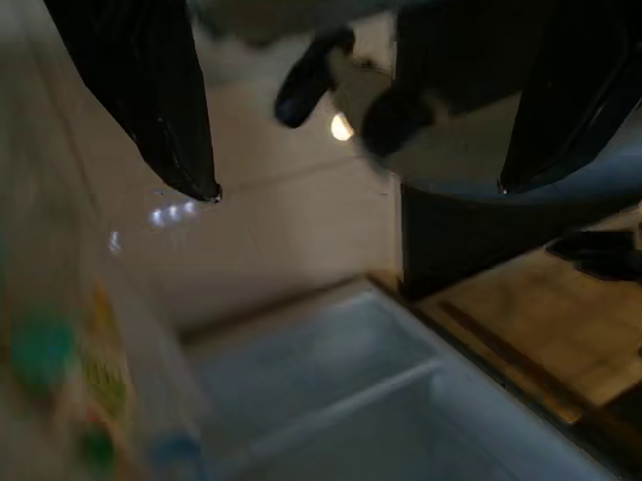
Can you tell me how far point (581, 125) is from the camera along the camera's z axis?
83 millimetres

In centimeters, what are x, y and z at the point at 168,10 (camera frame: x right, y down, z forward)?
(-2.4, -3.6, 7.4)

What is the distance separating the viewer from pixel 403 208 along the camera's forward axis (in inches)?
37.08

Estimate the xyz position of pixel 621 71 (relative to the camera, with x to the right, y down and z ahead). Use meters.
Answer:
(0.046, -0.026, 0.073)

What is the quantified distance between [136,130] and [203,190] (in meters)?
0.025

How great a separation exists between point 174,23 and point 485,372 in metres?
0.775

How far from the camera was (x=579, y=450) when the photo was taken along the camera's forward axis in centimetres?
61.8

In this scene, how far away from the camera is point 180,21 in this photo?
3.10 inches

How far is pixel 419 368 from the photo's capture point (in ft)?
2.544

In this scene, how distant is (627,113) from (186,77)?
0.077 meters

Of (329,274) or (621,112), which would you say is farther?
(329,274)

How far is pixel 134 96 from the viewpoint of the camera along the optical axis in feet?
0.248

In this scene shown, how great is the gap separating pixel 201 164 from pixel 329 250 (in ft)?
2.673

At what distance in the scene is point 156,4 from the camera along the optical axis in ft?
0.230

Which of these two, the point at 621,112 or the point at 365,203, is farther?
the point at 365,203

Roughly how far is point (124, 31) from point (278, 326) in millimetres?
820

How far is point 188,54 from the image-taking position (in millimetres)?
85

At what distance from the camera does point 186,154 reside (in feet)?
0.304

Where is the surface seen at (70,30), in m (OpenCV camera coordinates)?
(-0.036, -0.030, 0.067)

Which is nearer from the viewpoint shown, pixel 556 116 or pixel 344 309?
pixel 556 116

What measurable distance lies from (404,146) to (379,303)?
51.0 cm
